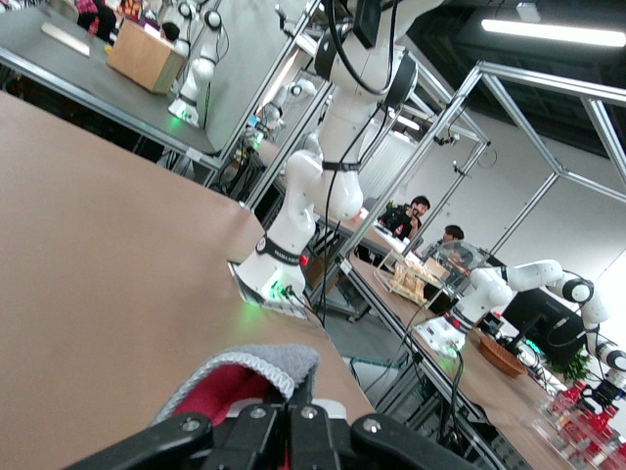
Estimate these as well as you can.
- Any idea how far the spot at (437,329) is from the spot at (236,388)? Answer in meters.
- ~1.67 metres
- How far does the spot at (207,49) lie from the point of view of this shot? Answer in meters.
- ~2.69 metres
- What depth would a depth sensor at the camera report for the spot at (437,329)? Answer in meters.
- ~1.69 metres
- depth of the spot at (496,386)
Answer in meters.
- ~1.73 metres
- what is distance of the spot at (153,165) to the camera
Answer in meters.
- ~1.47 metres
